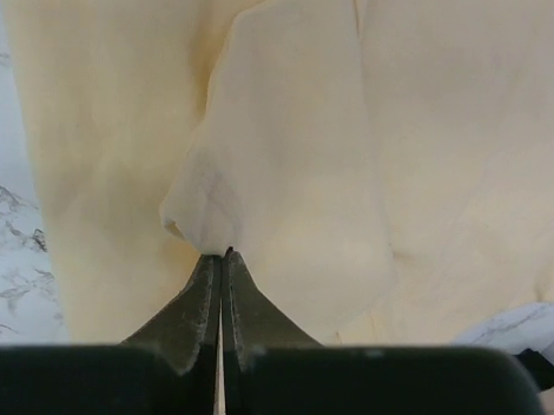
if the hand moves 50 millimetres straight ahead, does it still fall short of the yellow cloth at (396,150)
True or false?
true
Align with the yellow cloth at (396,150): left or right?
right
